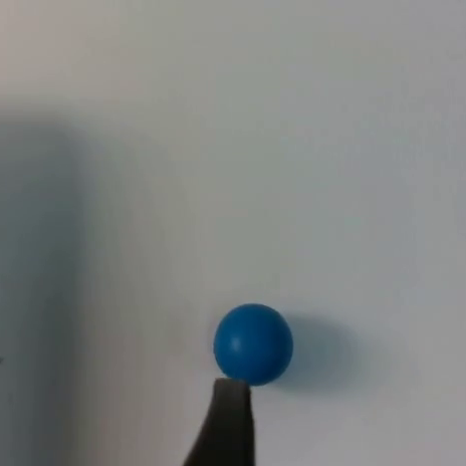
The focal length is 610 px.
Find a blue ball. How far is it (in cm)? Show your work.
Pixel: (252, 341)
Opposite edges: (217, 330), (290, 356)
Size in the image = √((290 − 217)² + (356 − 330)²) = 77 px
Actual size ≈ 4.1 cm
Depth = focal length × actual size ÷ size in the image = 610 × 4.1 ÷ 77 = 32.5 cm
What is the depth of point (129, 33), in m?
0.40
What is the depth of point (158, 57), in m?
0.40
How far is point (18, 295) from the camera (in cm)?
35.9
